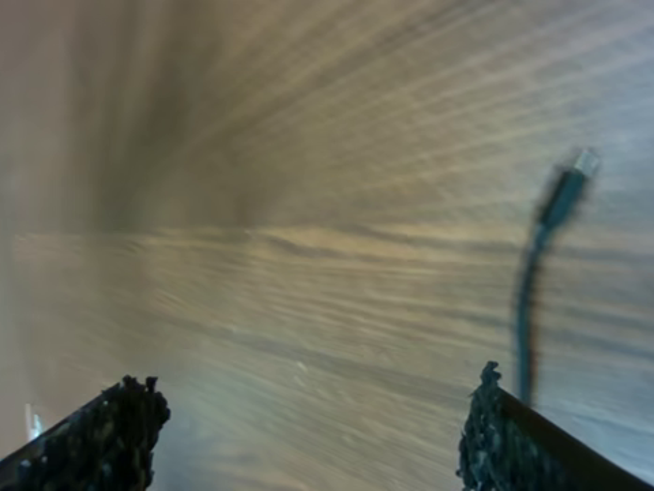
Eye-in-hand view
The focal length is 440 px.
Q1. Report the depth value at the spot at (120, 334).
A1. 0.449m

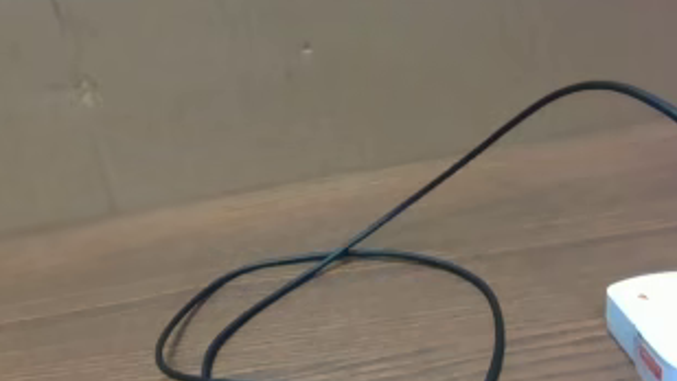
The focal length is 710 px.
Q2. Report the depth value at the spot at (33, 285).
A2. 0.534m

